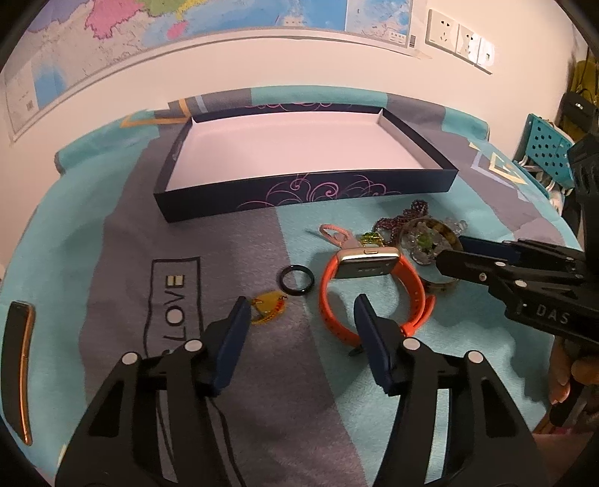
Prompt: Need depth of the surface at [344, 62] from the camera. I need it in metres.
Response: Roughly 0.314 metres from the viewpoint.

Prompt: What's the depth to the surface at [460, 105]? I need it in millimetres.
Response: 395 millimetres or so.

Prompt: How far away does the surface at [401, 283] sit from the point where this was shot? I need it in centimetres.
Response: The camera is 14.8 centimetres from the surface at [401, 283].

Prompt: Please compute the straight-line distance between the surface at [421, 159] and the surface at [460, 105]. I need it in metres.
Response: It comes to 0.362 metres.

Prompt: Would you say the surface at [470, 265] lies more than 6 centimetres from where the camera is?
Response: yes

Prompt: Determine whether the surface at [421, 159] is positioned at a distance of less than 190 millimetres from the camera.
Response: no

